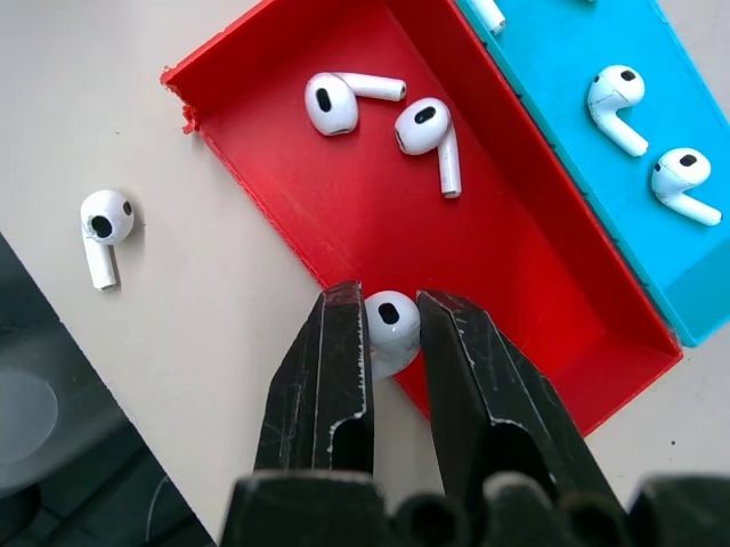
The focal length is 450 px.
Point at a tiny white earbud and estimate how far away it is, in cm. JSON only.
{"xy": [388, 327], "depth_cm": 9.5}
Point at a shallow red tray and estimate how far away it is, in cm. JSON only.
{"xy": [503, 252], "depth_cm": 14.8}
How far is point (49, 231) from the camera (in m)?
0.136
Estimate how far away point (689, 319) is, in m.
0.137
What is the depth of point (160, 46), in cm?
13.4
